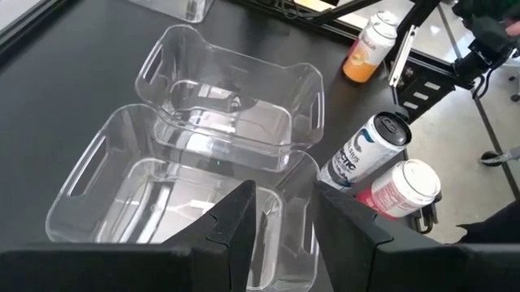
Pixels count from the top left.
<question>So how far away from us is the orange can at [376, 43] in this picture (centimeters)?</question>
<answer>54.4cm</answer>
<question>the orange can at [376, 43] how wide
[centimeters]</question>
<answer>6.6cm</answer>
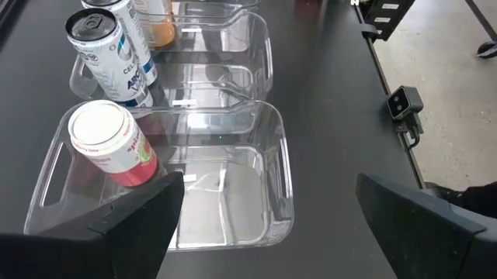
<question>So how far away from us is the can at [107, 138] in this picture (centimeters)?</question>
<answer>24.9cm</answer>
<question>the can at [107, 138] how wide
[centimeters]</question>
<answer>6.3cm</answer>
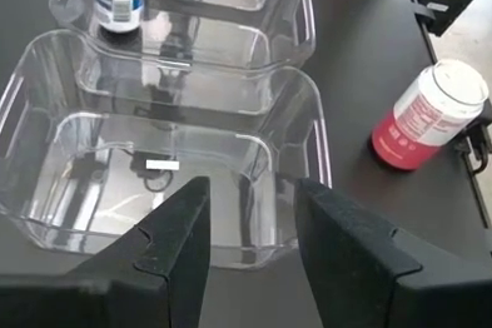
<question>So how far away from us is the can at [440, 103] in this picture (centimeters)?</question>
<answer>37.1cm</answer>
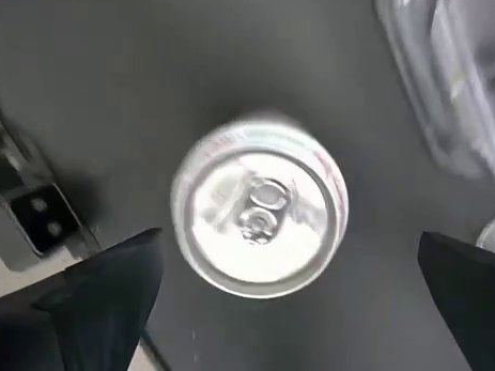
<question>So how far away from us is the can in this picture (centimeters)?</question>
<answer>12.6cm</answer>
